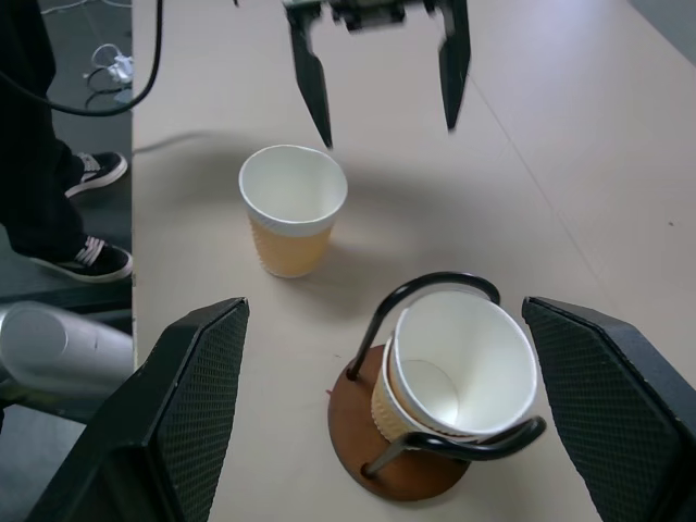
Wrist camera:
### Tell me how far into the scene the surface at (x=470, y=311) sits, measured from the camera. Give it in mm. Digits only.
236

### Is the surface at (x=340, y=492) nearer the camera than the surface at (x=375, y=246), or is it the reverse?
surface at (x=340, y=492)

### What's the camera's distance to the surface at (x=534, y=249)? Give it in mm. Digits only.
402

